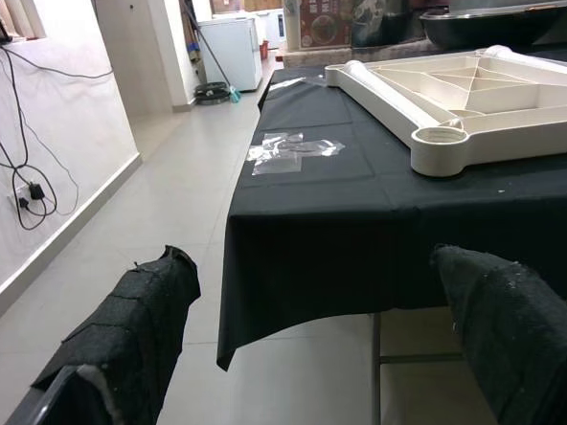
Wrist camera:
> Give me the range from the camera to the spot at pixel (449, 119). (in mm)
approximately 491 mm
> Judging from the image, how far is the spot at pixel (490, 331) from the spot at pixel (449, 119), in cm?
approximately 46.9 cm
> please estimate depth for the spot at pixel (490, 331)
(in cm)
approximately 7.8 cm
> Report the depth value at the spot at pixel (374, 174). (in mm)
approximately 446 mm
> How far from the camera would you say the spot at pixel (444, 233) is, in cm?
approximately 37.9 cm
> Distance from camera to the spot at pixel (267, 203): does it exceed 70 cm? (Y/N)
N
